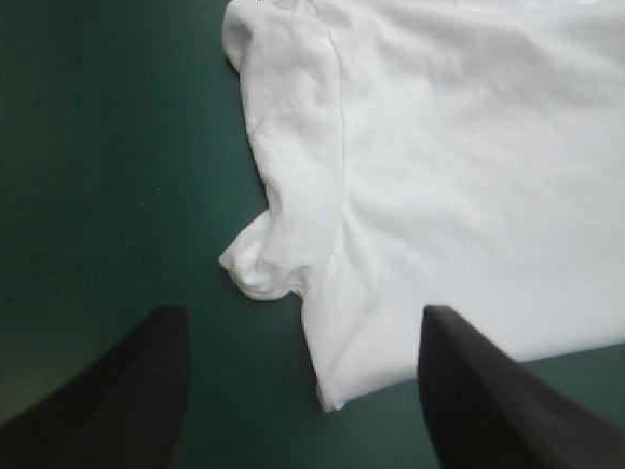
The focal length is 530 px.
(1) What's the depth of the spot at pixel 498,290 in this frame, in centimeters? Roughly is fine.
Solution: About 32 centimeters from the camera.
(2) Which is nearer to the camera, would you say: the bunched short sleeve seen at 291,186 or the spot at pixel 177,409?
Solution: That would be the spot at pixel 177,409.
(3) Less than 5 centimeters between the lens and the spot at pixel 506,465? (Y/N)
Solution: N.
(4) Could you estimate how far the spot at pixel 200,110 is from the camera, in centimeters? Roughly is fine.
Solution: Around 33 centimeters.
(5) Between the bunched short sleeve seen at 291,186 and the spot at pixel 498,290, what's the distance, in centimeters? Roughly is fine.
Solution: Close to 14 centimeters.
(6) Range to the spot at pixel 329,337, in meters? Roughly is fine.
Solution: That's 0.31 meters.
